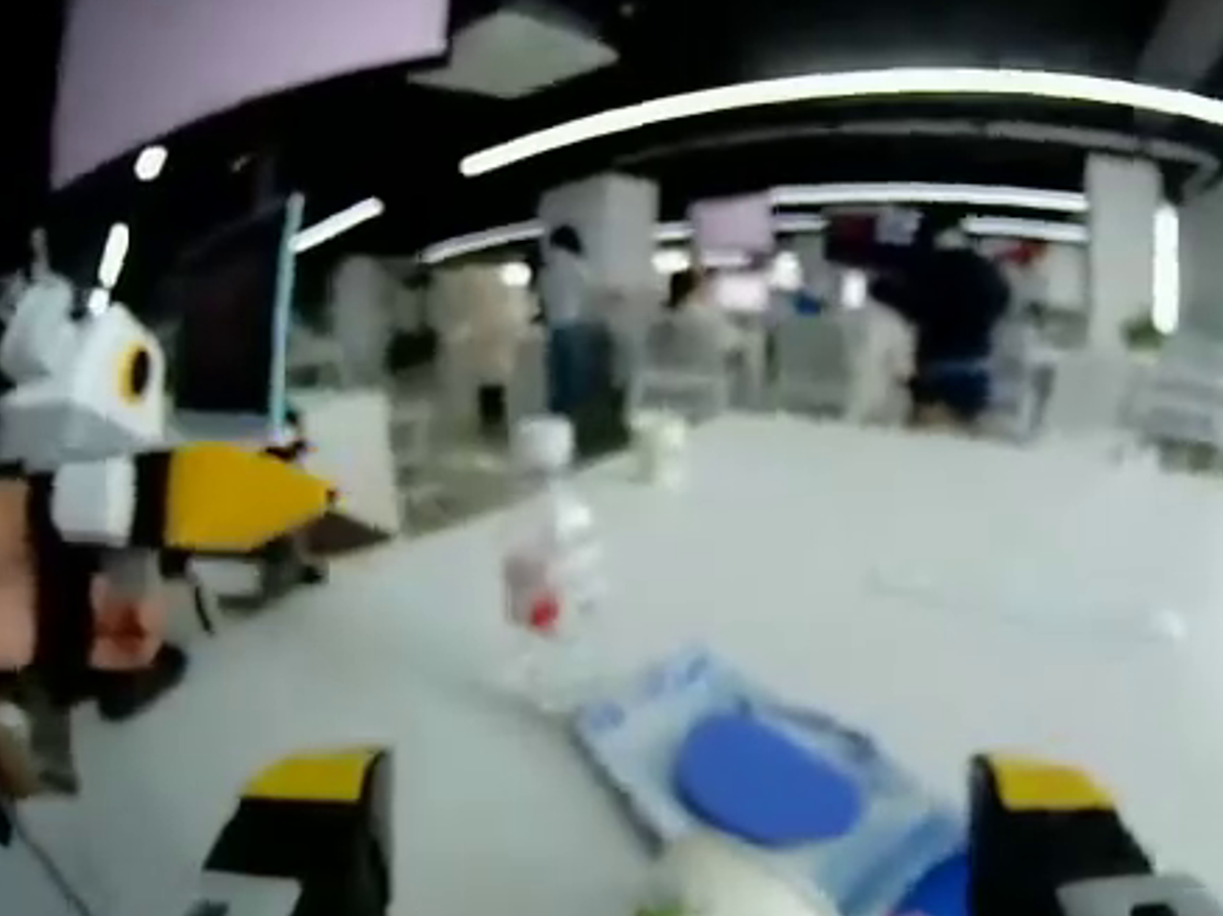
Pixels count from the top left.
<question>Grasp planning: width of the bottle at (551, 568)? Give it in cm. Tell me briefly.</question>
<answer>The span of the bottle at (551, 568) from edge to edge is 5.5 centimeters.</answer>
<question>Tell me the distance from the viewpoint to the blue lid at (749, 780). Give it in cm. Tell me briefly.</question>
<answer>Seen from the camera, the blue lid at (749, 780) lies at a depth of 27.3 centimeters.</answer>
